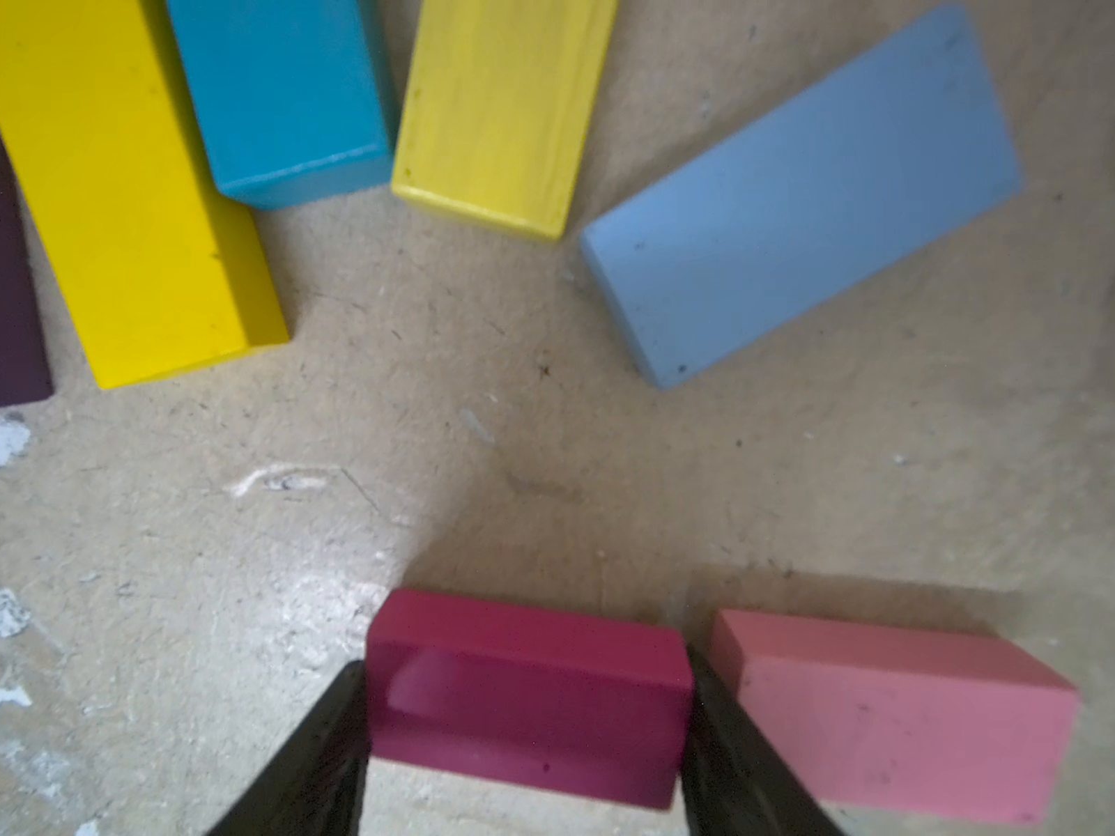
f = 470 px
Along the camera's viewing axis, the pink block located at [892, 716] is 8.7 centimeters out.
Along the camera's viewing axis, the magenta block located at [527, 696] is 8.6 centimeters out.
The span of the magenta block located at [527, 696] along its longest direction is 5.9 centimeters.
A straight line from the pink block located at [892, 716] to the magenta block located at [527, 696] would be 6.8 centimeters long.
